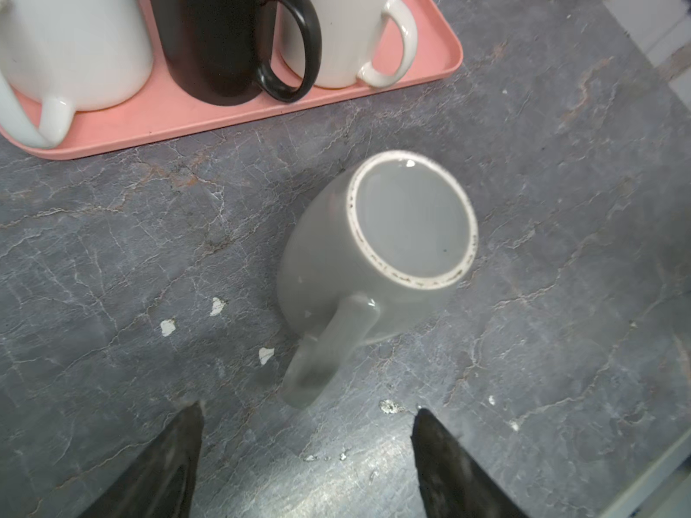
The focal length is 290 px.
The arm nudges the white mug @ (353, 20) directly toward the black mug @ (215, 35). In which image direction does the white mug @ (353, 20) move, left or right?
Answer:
left
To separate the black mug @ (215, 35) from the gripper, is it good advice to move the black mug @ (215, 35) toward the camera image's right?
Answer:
no
